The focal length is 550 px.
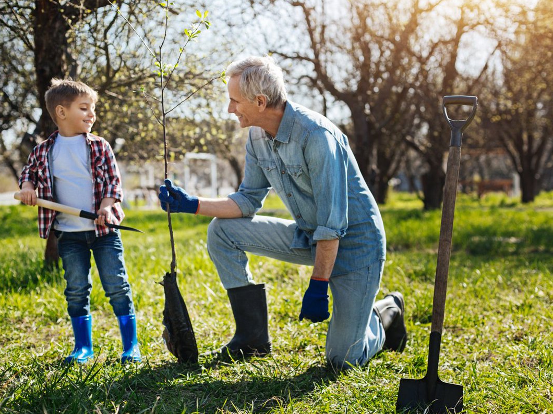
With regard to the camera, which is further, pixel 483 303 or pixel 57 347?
pixel 483 303

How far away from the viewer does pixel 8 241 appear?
857 centimetres

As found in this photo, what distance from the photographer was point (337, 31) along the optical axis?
9.86m

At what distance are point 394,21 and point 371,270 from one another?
7.82 meters

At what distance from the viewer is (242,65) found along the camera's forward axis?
2689 millimetres

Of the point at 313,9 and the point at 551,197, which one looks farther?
the point at 551,197

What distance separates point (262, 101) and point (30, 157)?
138 cm

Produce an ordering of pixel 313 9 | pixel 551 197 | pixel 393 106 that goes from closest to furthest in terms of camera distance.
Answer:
pixel 313 9 → pixel 393 106 → pixel 551 197

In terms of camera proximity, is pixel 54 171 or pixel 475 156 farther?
pixel 475 156

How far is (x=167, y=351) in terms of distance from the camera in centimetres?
321

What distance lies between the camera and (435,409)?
231 cm

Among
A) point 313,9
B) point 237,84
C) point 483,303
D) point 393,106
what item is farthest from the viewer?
point 393,106

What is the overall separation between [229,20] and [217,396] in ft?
18.9

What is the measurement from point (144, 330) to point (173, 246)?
2.48 ft

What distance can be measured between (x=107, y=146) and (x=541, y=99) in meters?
14.7

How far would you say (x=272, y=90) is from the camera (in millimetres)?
2697

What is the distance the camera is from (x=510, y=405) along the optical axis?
232cm

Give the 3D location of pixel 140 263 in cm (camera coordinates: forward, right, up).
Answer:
(545, -134, -56)

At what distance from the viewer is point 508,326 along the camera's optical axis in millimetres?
3473

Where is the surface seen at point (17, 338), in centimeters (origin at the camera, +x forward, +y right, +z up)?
(339, -159, -81)

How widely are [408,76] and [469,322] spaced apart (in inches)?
297

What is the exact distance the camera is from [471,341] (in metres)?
3.33

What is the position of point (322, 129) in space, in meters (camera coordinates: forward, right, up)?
(2.69, 0.22, 0.38)
